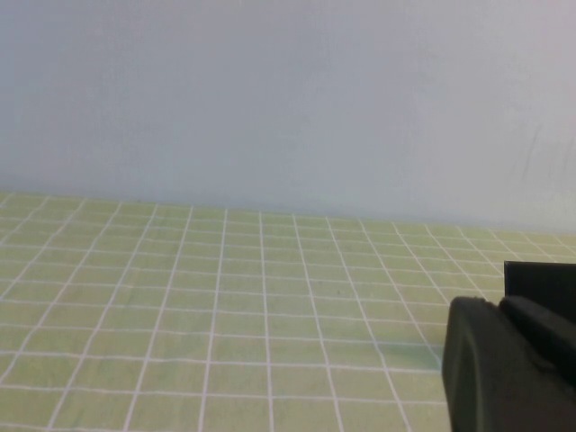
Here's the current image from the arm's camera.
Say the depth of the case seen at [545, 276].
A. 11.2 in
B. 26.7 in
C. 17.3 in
C
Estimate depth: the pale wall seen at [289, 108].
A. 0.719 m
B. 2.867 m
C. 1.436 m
A
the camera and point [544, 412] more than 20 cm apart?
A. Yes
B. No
B
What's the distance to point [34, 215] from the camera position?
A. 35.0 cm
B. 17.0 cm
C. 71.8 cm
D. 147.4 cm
C
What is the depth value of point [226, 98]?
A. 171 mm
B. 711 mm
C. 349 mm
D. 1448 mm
B
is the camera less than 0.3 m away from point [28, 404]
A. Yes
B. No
B
